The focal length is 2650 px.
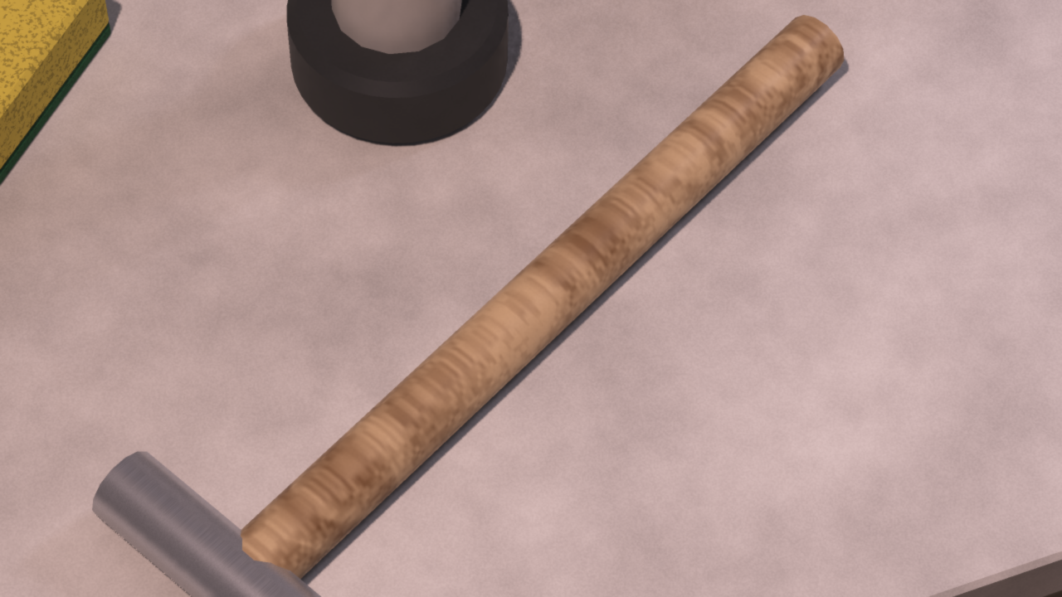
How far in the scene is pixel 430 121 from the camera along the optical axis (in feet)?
3.15

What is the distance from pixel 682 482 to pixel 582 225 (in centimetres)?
9.8

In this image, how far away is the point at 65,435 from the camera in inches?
35.56

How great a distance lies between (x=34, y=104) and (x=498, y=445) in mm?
215

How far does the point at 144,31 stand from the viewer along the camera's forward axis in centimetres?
100.1

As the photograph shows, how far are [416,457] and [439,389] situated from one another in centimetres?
2.4

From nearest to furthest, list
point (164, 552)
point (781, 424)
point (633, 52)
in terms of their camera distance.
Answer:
point (164, 552), point (781, 424), point (633, 52)

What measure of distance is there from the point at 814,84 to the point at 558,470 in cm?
18.2

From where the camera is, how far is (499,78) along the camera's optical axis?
97.8 cm

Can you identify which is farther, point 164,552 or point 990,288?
point 990,288

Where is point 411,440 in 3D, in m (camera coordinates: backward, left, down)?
(-0.879, 0.039, 0.047)

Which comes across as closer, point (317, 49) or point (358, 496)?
point (358, 496)

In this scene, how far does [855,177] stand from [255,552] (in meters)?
0.27

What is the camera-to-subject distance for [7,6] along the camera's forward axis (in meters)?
0.96

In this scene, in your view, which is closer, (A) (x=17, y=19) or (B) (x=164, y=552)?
(B) (x=164, y=552)

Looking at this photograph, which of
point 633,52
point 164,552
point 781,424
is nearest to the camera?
point 164,552

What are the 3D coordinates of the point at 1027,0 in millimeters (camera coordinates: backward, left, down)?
(-1017, -190, -114)

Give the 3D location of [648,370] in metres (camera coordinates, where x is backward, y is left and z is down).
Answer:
(-0.922, -0.041, 0.025)

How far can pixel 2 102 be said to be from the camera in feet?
3.08

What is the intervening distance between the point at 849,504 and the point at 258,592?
202mm

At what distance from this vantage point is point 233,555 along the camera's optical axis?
2.787ft

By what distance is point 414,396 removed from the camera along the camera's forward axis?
88.4cm

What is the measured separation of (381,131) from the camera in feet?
3.16
